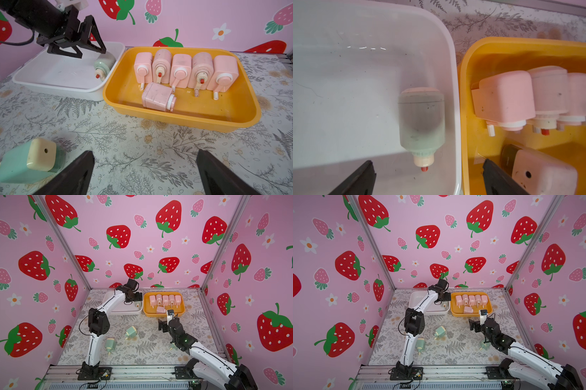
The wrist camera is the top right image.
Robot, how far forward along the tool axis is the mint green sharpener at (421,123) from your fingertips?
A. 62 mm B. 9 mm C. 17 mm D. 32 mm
D
